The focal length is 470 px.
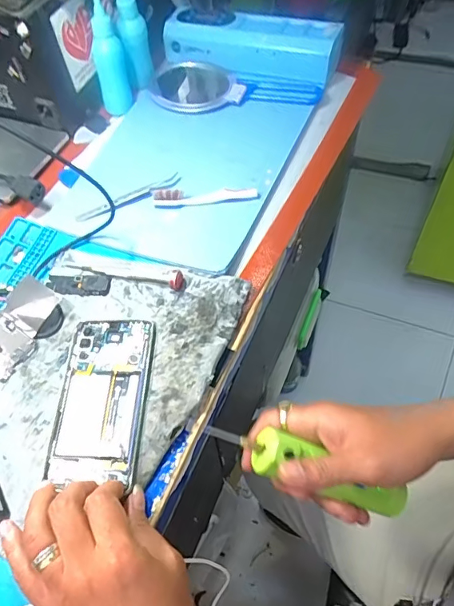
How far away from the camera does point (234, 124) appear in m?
0.567

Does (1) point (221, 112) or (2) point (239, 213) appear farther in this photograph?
(1) point (221, 112)

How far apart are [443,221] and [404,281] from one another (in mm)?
241

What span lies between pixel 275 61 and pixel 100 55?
0.676 feet

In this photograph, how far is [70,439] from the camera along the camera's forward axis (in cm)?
36.1

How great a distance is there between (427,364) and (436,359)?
0.028 m

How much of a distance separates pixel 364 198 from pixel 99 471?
153.8cm

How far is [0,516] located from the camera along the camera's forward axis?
32.8cm

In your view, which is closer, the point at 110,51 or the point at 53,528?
the point at 53,528

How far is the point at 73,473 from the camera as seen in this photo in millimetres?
347

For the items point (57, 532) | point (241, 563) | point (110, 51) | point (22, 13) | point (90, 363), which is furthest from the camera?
point (241, 563)

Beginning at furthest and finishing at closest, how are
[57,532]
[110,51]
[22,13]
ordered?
[110,51]
[22,13]
[57,532]

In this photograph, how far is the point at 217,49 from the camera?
0.631 m

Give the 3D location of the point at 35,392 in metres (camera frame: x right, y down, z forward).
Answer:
(-0.168, 0.079, 0.395)

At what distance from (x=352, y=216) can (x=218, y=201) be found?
123.3 cm

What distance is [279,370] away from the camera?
0.787m

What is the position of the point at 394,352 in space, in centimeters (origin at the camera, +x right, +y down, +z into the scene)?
(48.2, 15.2, 141.8)

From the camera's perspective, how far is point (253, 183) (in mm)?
522

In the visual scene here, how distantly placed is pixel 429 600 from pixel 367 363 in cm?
100.1

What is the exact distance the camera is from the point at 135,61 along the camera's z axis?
61.1cm

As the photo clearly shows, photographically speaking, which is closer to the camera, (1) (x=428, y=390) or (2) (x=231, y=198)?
(2) (x=231, y=198)

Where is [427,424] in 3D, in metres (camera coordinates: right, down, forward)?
(0.138, 0.085, 0.332)

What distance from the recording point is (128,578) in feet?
0.839
